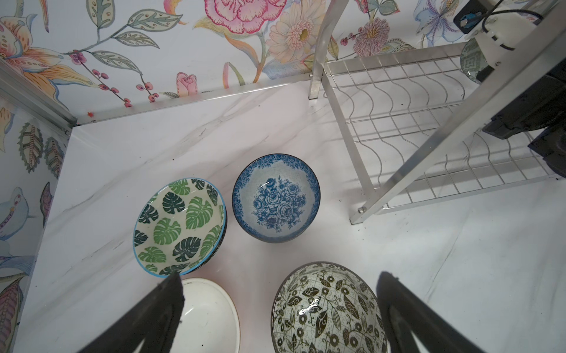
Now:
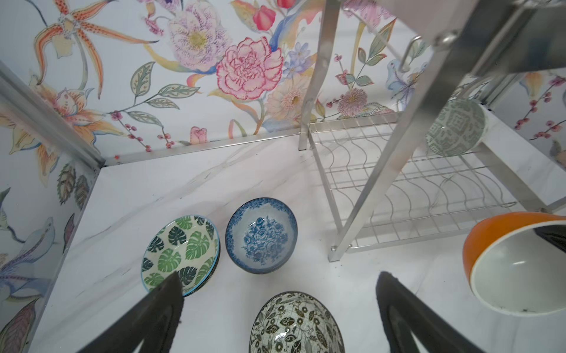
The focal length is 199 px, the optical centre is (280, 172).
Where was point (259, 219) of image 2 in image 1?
[270, 180]
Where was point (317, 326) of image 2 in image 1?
[345, 295]
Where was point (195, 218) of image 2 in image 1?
[193, 181]
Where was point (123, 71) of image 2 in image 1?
out of view
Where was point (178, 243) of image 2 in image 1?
[175, 211]
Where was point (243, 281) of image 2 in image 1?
[257, 251]
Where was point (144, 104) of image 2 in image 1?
[111, 41]
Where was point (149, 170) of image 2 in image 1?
[131, 128]
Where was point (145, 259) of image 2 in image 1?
[137, 231]
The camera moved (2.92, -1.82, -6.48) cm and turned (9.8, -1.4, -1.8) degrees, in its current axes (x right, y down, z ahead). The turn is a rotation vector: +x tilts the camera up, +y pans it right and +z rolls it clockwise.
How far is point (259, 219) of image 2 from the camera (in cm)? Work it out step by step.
Same point in image 1: (270, 180)
Lens distortion: small
With the camera's turn undone = (270, 180) rotated by (-9.8, 1.4, 1.8) degrees = (274, 214)
Shift in x = 274 - 259 = 15 px
Pixels from centre = 274 - 280 = -6 px
Depth = (focal length * move right - pixels from centre * move ahead) / shift = (199 * 2.92 - (-6) * (-6.48)) / 15 = (581.08 - 38.88) / 15 = 542.2 / 15 = 36.1 cm
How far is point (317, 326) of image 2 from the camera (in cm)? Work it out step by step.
Same point in image 1: (345, 295)
Lens distortion: small, but non-square pixels can throw off triangulation
Estimated depth ~ 27.8 cm
